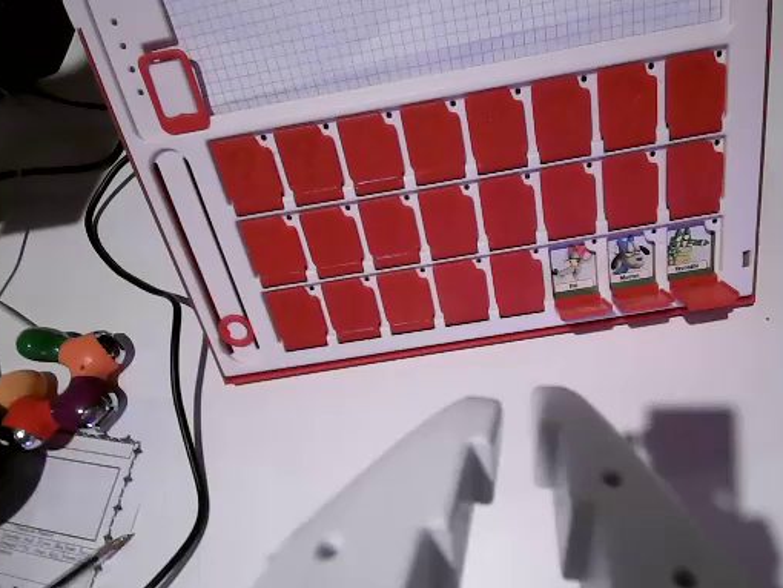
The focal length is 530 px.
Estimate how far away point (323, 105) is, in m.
0.251
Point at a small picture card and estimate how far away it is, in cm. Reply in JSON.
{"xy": [573, 269], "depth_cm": 28.8}
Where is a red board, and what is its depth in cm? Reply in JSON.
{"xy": [438, 346], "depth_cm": 30.8}
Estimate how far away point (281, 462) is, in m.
0.302
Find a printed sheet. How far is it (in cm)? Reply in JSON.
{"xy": [54, 507], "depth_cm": 30.7}
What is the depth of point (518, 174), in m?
0.266
